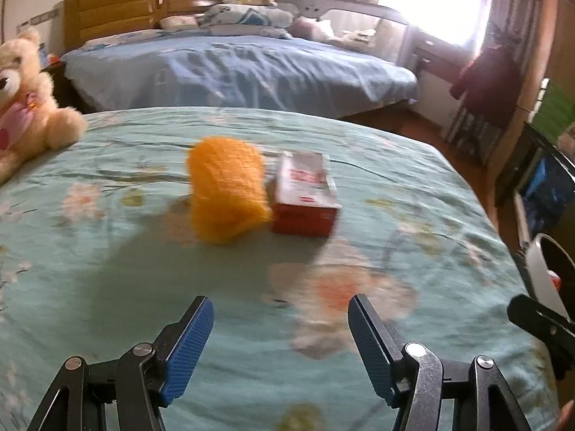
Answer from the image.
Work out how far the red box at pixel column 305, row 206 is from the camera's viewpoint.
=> 18.5 cm
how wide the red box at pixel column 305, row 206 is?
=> 4.8 cm
